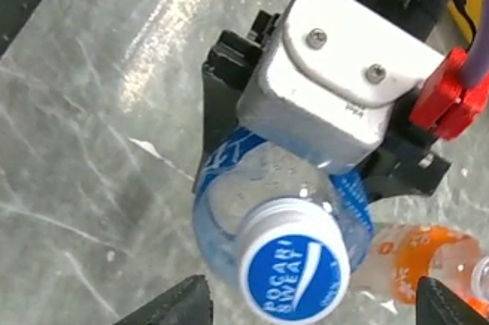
Along the gripper's pointing direction, would the blue-labelled bottle at pixel (282, 225) lie beyond a 3 cm advance? Reply YES or NO.

NO

How far should I advance the hand so its fingertips are level with the orange bottle at pixel (407, 252) (centimetres)?

about 16.3 cm

Which way should the end effector shift to line up with the orange bottle at pixel (407, 252), left or right?

right

How far away is the blue label at pixel (295, 278) from the hand's fingertips (centimetres)?

about 0.6 cm

What is the lateral distance, with direction, from the gripper tips to the blue-labelled bottle at pixel (282, 225) (centimetres)?

left 0.7 cm

